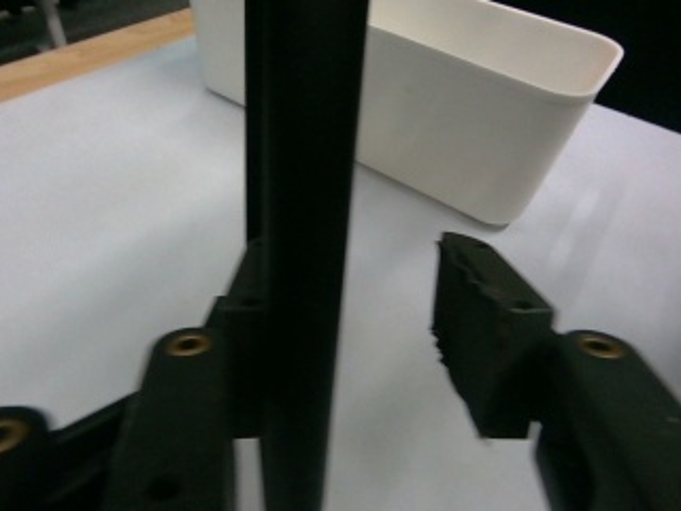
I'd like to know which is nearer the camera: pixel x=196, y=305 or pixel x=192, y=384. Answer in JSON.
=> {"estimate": "pixel x=192, y=384"}
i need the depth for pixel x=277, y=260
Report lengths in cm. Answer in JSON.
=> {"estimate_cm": 6}
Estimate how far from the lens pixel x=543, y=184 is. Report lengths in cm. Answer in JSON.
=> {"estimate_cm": 33}
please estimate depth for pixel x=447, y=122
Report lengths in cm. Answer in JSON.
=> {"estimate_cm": 26}
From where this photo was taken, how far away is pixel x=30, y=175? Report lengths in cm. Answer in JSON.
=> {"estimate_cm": 28}
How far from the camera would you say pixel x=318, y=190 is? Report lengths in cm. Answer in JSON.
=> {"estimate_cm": 6}
